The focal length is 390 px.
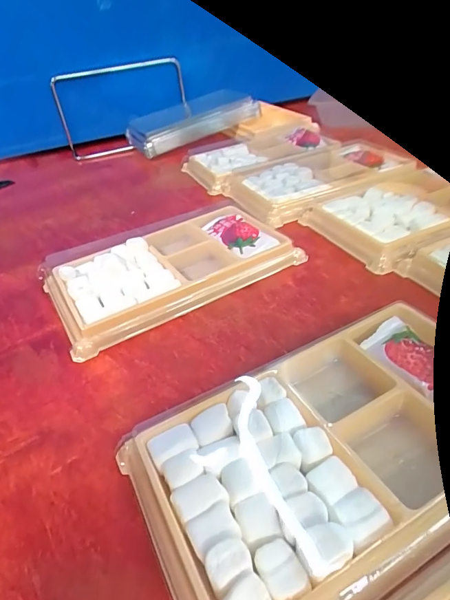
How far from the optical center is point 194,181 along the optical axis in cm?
36.3

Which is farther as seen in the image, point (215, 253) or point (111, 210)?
point (111, 210)

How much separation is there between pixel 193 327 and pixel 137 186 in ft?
0.740

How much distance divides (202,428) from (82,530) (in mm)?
49

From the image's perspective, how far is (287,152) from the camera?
0.358 meters

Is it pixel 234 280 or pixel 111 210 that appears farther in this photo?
pixel 111 210

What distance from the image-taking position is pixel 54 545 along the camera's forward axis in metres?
0.122

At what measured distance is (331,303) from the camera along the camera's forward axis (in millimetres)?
201

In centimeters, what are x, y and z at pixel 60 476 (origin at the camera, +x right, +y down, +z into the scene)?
(-5.9, 6.3, 14.0)

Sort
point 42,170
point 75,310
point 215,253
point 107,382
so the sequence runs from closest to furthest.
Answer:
1. point 107,382
2. point 75,310
3. point 215,253
4. point 42,170

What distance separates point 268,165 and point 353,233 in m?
0.127

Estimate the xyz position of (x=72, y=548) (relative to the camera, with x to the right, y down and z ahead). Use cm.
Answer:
(-4.7, 7.6, 12.0)

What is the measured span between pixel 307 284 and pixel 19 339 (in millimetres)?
155

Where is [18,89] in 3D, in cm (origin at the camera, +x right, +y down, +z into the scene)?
(-23.5, -24.0, 44.4)

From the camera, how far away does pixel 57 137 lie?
0.483 metres

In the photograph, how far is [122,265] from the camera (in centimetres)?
22.4

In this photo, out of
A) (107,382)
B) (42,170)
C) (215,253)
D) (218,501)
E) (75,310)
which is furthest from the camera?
(42,170)

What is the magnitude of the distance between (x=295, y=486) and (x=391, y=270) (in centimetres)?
14.0

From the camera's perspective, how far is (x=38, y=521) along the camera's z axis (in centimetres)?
12.9

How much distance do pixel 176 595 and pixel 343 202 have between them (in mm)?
235

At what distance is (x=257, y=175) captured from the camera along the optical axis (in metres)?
0.321

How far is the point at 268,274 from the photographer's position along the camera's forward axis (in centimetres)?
22.3

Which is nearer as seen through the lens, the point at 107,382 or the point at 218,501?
the point at 218,501
